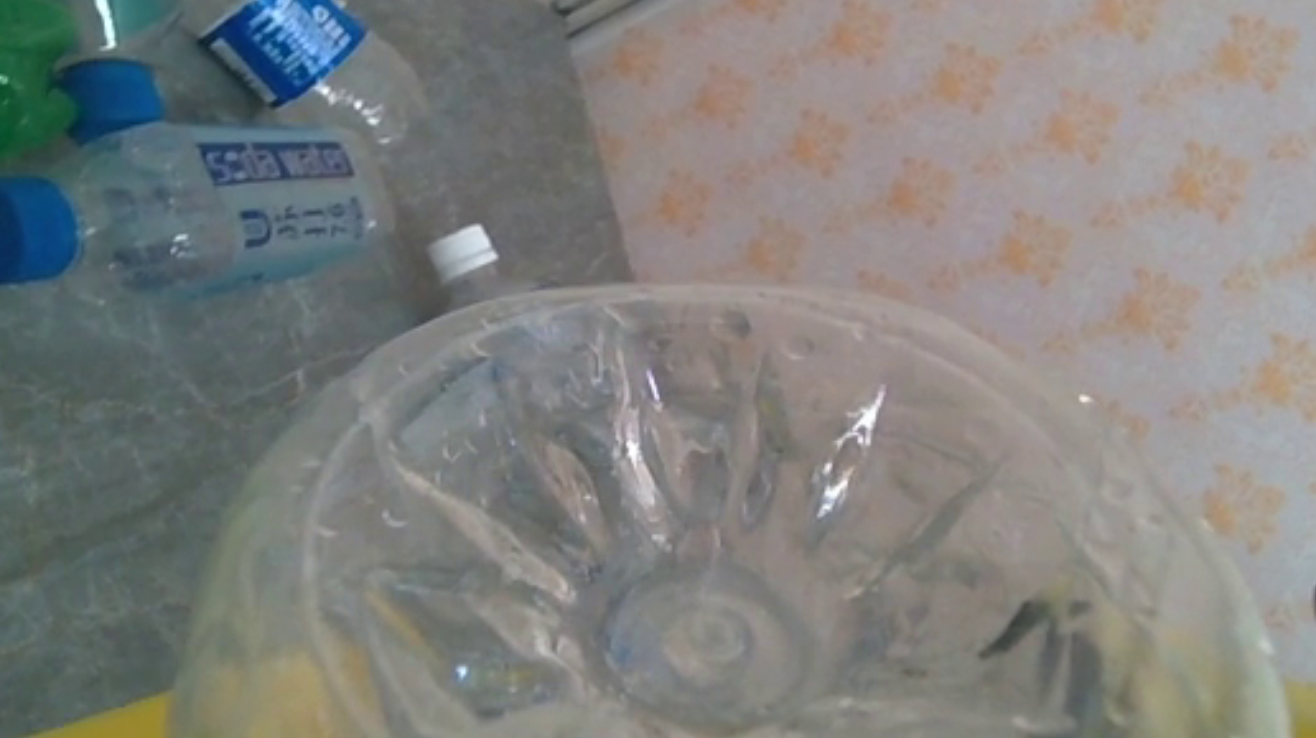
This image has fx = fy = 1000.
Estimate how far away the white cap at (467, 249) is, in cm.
50.0
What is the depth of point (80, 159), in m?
0.318
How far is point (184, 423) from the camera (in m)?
0.364
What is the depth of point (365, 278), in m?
0.487
